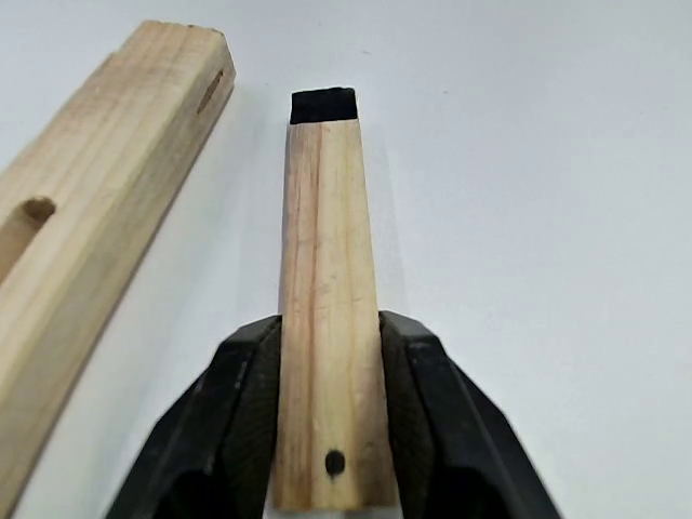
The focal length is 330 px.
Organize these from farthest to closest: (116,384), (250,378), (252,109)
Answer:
(252,109)
(116,384)
(250,378)

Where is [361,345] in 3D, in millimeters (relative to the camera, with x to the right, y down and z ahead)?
(5, 17, 91)

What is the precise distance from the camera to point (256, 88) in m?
0.153

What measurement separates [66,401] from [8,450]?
0.018 meters

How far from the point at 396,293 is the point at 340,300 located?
0.024 meters

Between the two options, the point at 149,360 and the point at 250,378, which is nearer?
the point at 250,378

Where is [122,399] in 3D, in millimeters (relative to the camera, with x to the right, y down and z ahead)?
(-65, 34, 97)

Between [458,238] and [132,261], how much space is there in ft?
0.371

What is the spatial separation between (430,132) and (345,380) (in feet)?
0.367

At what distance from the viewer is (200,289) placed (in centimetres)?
11.3

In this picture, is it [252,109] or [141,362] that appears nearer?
[141,362]

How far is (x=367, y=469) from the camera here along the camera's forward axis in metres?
0.078

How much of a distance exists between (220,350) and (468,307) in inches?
3.08

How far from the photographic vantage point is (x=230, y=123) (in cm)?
14.5

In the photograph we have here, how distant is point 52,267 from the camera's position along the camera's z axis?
0.284ft

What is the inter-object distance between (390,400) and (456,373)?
22 mm

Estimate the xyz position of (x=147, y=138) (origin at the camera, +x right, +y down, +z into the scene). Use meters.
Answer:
(-0.065, -0.049, 0.110)

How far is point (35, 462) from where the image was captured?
87 millimetres

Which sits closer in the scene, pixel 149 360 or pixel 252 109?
pixel 149 360

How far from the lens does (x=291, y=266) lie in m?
0.103

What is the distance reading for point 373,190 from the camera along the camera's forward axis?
5.10 inches

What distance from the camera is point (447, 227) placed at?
12.2 centimetres

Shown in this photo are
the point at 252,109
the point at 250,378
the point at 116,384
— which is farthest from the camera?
the point at 252,109
